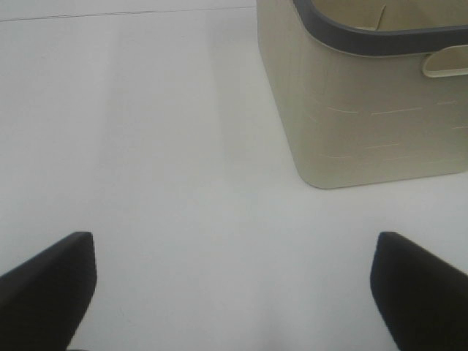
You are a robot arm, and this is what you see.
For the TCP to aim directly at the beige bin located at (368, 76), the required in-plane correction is eleven centimetres right and three centimetres up.
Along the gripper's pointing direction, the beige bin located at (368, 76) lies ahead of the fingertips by eighteen centimetres.
